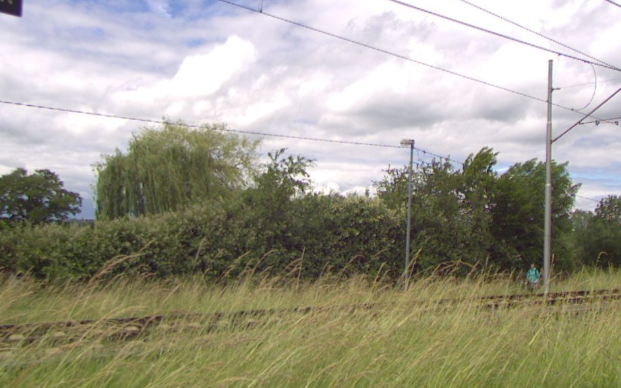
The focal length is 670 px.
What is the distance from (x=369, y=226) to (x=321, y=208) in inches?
88.5

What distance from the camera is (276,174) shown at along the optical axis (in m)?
25.8

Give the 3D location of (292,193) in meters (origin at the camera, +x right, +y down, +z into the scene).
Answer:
(-0.66, -0.01, 24.97)

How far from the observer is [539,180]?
3703 cm

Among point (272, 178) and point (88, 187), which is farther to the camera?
point (88, 187)

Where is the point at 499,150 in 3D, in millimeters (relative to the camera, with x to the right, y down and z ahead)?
(10183, -2219, 36597)

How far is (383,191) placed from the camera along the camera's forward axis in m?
31.3

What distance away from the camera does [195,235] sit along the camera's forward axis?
77.5 ft

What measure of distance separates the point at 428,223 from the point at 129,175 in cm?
2894

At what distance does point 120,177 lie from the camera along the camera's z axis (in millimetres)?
54221

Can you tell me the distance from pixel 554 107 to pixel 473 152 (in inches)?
431

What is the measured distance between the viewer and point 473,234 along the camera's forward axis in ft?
109

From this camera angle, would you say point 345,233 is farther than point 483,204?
No

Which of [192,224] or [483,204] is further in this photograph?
[483,204]

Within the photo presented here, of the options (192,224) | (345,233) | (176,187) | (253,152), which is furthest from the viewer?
(253,152)

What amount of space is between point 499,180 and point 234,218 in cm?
1611

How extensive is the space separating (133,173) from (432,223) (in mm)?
29579

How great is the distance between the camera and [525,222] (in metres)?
36.2

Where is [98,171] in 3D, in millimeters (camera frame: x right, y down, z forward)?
(-17621, -1728, 55446)

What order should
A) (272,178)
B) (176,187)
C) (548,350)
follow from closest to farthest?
(548,350) < (272,178) < (176,187)

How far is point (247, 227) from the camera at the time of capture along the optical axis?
82.6 ft

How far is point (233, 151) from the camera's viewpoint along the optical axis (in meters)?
59.3

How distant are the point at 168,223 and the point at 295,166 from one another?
5.56 meters
